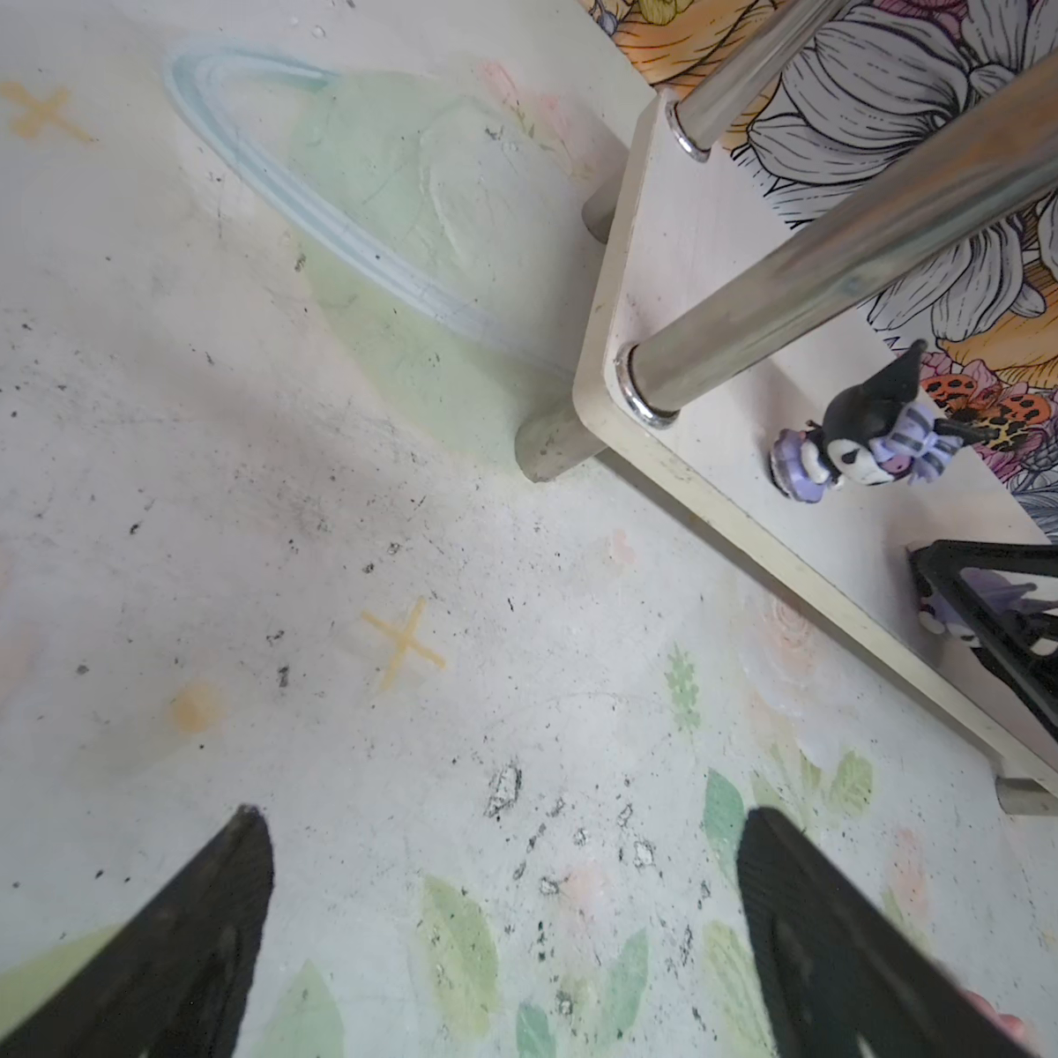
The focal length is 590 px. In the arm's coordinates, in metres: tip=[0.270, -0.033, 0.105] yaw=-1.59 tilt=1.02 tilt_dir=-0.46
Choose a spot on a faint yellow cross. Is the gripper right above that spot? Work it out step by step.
Faint yellow cross: pixel (400, 633)
Where the gripper would land: (309, 826)
Offset right in the image ≈ 0.023 m
Offset up in the image ≈ 0.053 m
Image right, in the arm's axes = (cos(yaw), sin(yaw)) = (cos(-1.59), sin(-1.59)) = (-0.019, -1.000)
Image up, in the arm's axes = (-sin(yaw), cos(yaw)) = (1.000, -0.019)
Move = offset right × image right + offset up × image up = 0.023 × (-0.019, -1.000) + 0.053 × (1.000, -0.019) = (0.053, -0.024) m
New position = tip + move = (0.270, -0.033) + (0.053, -0.024) = (0.323, -0.057) m
Length of the move = √(0.053² + (-0.024)²) = 0.058 m
Lined up (within 0.02 m)? 0.058 ≥ 0.02, so no
